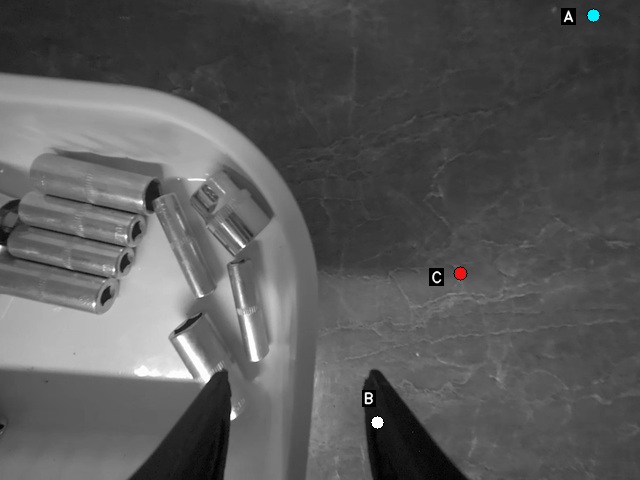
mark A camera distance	14.1 centimeters
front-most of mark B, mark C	Mark B
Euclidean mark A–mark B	19.6 centimeters
